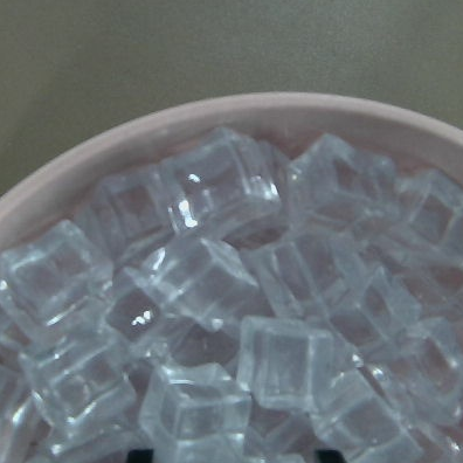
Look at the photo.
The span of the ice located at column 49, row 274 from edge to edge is 3.2 cm.
